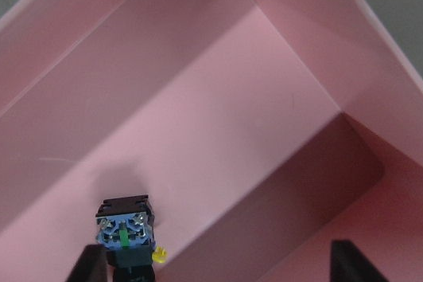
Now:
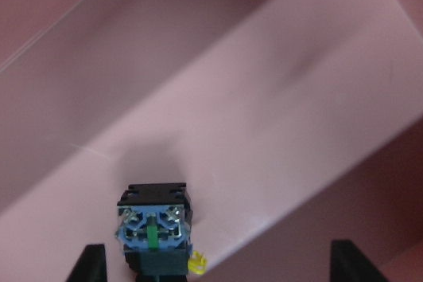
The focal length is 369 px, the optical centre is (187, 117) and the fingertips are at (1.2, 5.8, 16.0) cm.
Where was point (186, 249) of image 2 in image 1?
[150, 245]
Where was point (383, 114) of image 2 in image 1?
[291, 131]
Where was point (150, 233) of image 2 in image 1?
[122, 235]
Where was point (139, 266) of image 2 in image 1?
[115, 261]
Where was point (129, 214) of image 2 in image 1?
[105, 223]
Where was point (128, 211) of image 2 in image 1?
[104, 220]
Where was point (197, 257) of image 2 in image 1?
[159, 250]
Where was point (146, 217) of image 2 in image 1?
[118, 223]
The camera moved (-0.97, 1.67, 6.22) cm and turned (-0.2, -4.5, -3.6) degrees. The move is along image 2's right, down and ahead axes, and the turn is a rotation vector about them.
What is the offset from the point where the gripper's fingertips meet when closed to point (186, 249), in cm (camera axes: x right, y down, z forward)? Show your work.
Match in image 1: (150, 245)
Lens distortion: small
Corrected for the turn = (150, 245) rotated by (0.2, 4.5, 3.6) degrees = (171, 241)
Shift in x = 171 - 186 = -15 px
Pixels from centre = 171 - 187 = -16 px
Depth = (focal length × move right - pixels from centre × move ahead) / shift = (369 × (-0.97) - (-16) × 6.22) / (-15) = (-357.93 - (-99.52)) / (-15) = -258.41 / (-15) = 17.2 cm
Right of the camera = (x - centre x) × depth / focal length = (186 - 187) × 17.2 / 369 = 0.0 cm
Down from the camera = (y - centre y) × depth / focal length = (249 - 117) × 17.2 / 369 = 6.2 cm
Offset = (right, down, depth) - fingertips = (0.0, 6.2, 17.2) - (1.2, 5.8, 16.0) = (-1.2, 0.4, 1.2) cm
If I closed now, would that point be between the fingertips? maybe
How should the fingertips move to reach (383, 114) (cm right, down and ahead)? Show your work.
Match in image 1: (291, 131)
Lens distortion: small
Corrected for the turn = (291, 131) rotated by (0.2, 4.5, 3.6) degrees = (322, 138)
Shift in x = 322 - 383 = -61 px
Pixels from centre = 322 - 187 = 135 px
Depth = (focal length × move right - pixels from centre × move ahead) / shift = (369 × (-0.97) - 135 × 6.22) / (-61) = (-357.93 - 839.7) / (-61) = -1197.63 / (-61) = 19.6 cm
Right of the camera = (x - centre x) × depth / focal length = (383 - 187) × 19.6 / 369 = 10.4 cm
Down from the camera = (y - centre y) × depth / focal length = (114 - 117) × 19.6 / 369 = -0.2 cm
Offset = (right, down, depth) - fingertips = (10.4, -0.2, 19.6) - (1.2, 5.8, 16.0) = (9.2, -6.0, 3.6) cm
If I closed now, would that point be between the fingertips? no
